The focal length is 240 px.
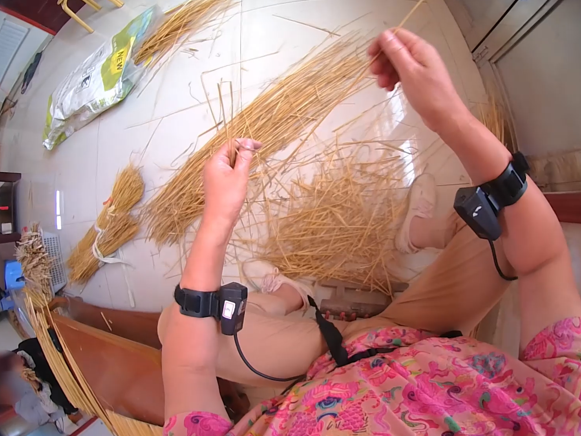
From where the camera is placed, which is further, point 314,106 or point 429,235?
point 314,106

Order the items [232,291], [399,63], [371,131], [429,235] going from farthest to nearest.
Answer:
[371,131] > [429,235] > [232,291] > [399,63]

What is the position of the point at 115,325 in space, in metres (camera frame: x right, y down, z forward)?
(-0.751, 0.466, 0.762)

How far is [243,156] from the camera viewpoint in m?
0.30

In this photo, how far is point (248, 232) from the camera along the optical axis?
2.426 feet

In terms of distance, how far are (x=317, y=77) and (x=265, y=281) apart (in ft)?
2.10

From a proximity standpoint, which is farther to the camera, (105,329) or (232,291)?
(105,329)

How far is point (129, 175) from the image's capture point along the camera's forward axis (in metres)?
0.74

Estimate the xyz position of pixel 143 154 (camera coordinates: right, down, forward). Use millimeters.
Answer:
(-578, -245, 800)

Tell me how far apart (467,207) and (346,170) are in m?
0.50

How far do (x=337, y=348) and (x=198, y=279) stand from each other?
250 mm

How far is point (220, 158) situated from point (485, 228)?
1.083 ft

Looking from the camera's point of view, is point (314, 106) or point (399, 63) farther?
point (314, 106)

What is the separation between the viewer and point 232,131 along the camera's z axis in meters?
0.70

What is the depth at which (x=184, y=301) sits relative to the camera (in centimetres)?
27.5

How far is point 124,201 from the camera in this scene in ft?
2.46

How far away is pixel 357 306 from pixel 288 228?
30.1 cm

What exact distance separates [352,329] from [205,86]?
34.55 inches

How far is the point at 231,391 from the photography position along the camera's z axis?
68.0 centimetres

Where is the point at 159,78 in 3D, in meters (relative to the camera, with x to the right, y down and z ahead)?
(-0.546, -0.570, 0.773)

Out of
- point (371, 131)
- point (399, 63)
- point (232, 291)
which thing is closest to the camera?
point (399, 63)

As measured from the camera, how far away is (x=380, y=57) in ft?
0.68

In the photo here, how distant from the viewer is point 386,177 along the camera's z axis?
0.67 meters
